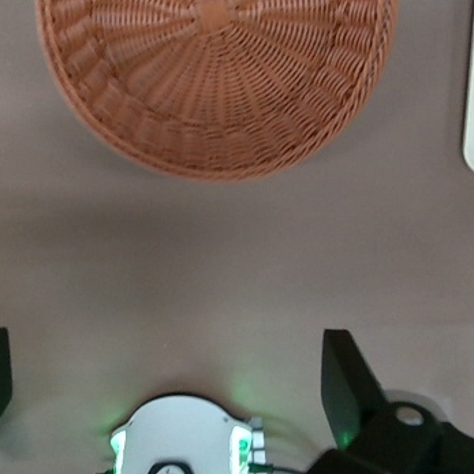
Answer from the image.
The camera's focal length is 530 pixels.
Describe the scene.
A round, reddish-brown woven wicker item is at the top of a plain greyish surface, partly cut off by the frame. At the bottom are dark gripper parts and a pale, rounded device with glowing green-white lights. A bit of a white object shows at the right edge.
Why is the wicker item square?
It isn't square; its visible edge is rounded.
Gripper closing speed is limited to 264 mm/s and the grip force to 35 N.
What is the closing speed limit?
The gripper closing speed is limited to 264 mm/s.
Robot, how far are your fingertips from the basket at column 219, row 2?
35.9 cm
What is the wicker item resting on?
The wicker item is on a plain greyish surface.
